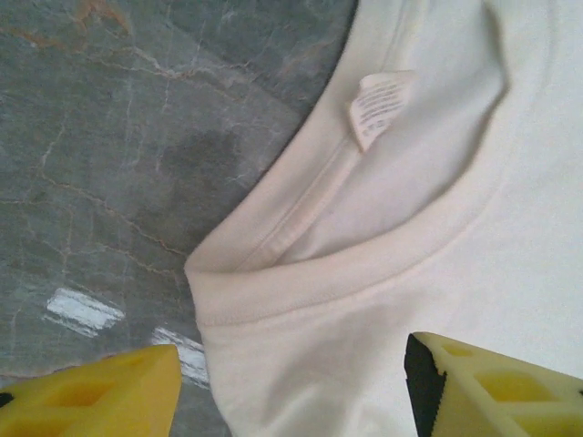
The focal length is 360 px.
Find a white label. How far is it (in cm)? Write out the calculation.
Location: (378, 104)
Endpoints: (352, 130), (401, 70)
Apparent span = sqrt((401 - 352)^2 + (130 - 70)^2) = 77 px
True span: about 3.4 cm
Distance from the camera = focal length * true span / apparent span = 360 * 3.4 / 77 = 15.9 cm
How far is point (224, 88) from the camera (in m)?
0.141
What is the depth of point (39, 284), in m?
0.137
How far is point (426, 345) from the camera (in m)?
0.081
